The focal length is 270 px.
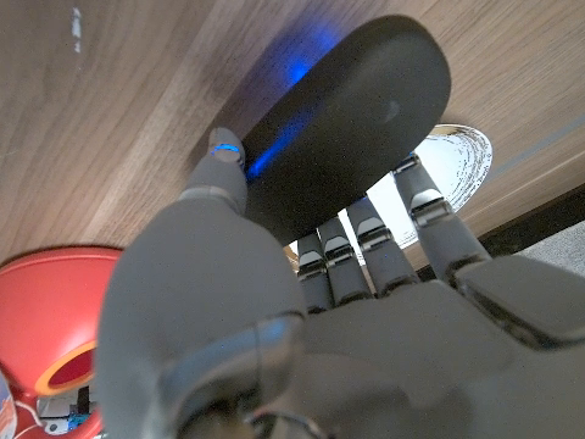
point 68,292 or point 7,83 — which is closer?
point 7,83

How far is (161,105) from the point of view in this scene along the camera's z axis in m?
0.17

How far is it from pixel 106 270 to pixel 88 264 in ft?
0.05

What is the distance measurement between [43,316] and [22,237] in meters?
0.06

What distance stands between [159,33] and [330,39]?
9.4 cm

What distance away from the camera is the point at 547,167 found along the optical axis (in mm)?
381

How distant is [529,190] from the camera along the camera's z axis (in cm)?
43.0

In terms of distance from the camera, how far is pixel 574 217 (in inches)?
17.79

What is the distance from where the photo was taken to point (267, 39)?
154 millimetres

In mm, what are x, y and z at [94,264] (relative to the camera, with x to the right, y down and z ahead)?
(-177, 37, 234)

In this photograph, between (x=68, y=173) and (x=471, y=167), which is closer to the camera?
(x=68, y=173)

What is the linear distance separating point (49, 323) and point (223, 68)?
227 mm

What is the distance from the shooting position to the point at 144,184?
208 mm

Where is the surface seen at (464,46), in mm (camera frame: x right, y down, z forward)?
(118, -109, 195)

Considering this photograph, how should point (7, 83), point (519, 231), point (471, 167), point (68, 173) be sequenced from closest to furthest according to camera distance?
point (7, 83)
point (68, 173)
point (471, 167)
point (519, 231)

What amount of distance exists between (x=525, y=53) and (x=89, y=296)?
392 millimetres

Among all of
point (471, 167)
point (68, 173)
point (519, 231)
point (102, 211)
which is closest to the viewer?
point (68, 173)

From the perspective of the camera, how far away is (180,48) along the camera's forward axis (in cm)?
14.5

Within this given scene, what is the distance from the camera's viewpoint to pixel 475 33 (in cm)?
18.9

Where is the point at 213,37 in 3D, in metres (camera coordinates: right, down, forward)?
(-0.042, -0.088, 0.146)

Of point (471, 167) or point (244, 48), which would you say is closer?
point (244, 48)

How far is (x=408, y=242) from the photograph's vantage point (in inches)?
16.98

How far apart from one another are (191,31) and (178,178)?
101 mm
